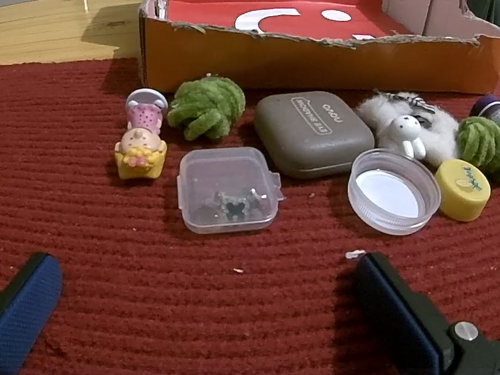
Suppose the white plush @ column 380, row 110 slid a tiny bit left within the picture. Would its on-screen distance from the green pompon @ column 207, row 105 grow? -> No
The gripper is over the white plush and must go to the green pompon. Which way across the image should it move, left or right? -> Left
